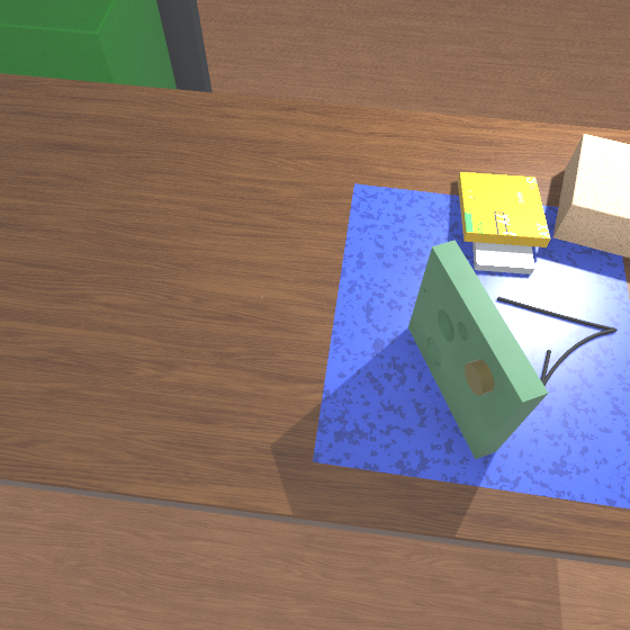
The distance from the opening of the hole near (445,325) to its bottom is 1.0 cm.
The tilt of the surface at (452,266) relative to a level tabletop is 0 degrees.
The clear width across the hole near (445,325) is 3.3 cm.
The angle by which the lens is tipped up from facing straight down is 31 degrees.
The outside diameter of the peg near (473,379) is 3.0 cm.
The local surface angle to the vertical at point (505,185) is 82 degrees.
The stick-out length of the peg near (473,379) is 1.1 cm.
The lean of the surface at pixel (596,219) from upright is 0 degrees.
